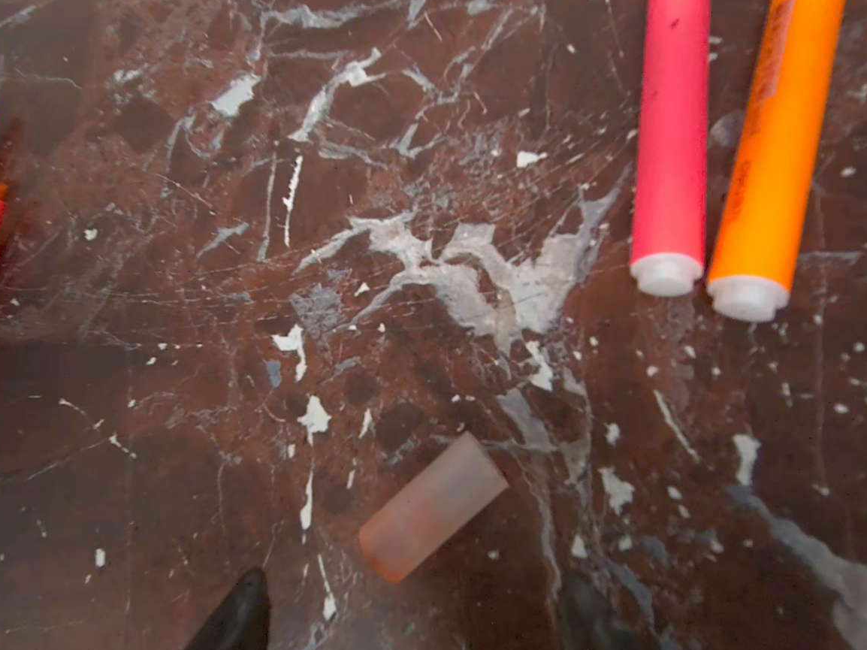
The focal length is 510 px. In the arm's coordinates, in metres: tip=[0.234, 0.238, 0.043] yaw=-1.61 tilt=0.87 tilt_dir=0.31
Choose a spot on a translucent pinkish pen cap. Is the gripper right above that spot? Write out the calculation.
Translucent pinkish pen cap: at (457, 485)
Going straight down, the gripper lands at: (452, 568)
Error right in the image ≈ 0.004 m
Error up in the image ≈ 0.017 m
Image right, in the arm's axes = (cos(yaw), sin(yaw)) = (cos(-1.61), sin(-1.61)) = (-0.039, -0.999)
Image up, in the arm's axes = (-sin(yaw), cos(yaw)) = (0.999, -0.039)
Move = error right · image right + error up · image up = 0.004 · (-0.039, -0.999) + 0.017 · (0.999, -0.039) = (0.017, -0.005) m
New position = tip + move = (0.234, 0.238) + (0.017, -0.005) = (0.251, 0.233) m
Distance to move = √(0.017² + (-0.005)²) = 0.018 m
Lined up (within 0.02 m)? 0.018 < 0.02, so yes
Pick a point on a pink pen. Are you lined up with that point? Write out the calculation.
Pink pen: at (667, 248)
Going straight down, the gripper lands at: (452, 568)
Error right in the image ≈ 0.057 m
Error up in the image ≈ 0.066 m
Image right, in the arm's axes = (cos(yaw), sin(yaw)) = (cos(-1.61), sin(-1.61)) = (-0.039, -0.999)
Image up, in the arm's axes = (-sin(yaw), cos(yaw)) = (0.999, -0.039)
Move = error right · image right + error up · image up = 0.057 · (-0.039, -0.999) + 0.066 · (0.999, -0.039) = (0.064, -0.060) m
New position = tip + move = (0.234, 0.238) + (0.064, -0.060) = (0.298, 0.178) m
Distance to move = √(0.064² + (-0.060)²) = 0.088 m
Lined up (within 0.02 m)? 0.088 ≥ 0.02, so no
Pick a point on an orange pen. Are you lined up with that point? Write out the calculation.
Orange pen: at (757, 245)
Going straight down, the gripper lands at: (452, 568)
Error right in the image ≈ 0.075 m
Error up in the image ≈ 0.064 m
Image right, in the arm's axes = (cos(yaw), sin(yaw)) = (cos(-1.61), sin(-1.61)) = (-0.039, -0.999)
Image up, in the arm's axes = (-sin(yaw), cos(yaw)) = (0.999, -0.039)
Move = error right · image right + error up · image up = 0.075 · (-0.039, -0.999) + 0.064 · (0.999, -0.039) = (0.061, -0.077) m
New position = tip + move = (0.234, 0.238) + (0.061, -0.077) = (0.295, 0.161) m
Distance to move = √(0.061² + (-0.077)²) = 0.098 m
Lined up (within 0.02 m)? 0.098 ≥ 0.02, so no
